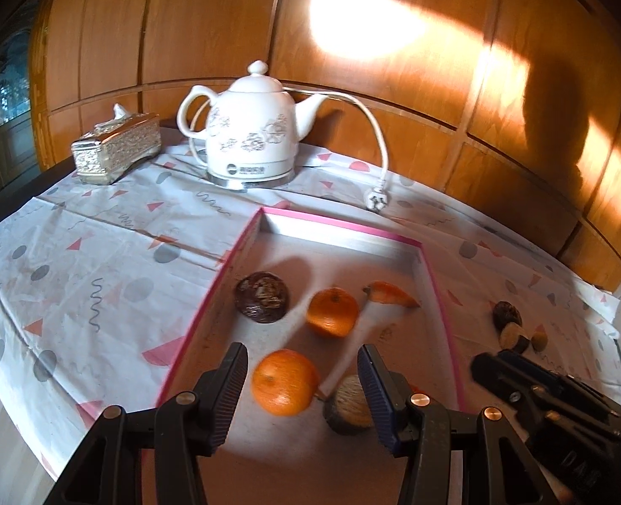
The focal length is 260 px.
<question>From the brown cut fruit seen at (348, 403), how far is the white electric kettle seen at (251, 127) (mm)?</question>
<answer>344 mm</answer>
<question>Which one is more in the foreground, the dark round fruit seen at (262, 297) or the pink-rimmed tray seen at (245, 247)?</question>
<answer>the dark round fruit</answer>
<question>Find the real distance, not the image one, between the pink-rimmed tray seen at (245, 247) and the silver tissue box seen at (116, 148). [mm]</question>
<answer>362 mm</answer>
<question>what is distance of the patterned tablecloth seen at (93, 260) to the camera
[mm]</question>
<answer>217 mm</answer>
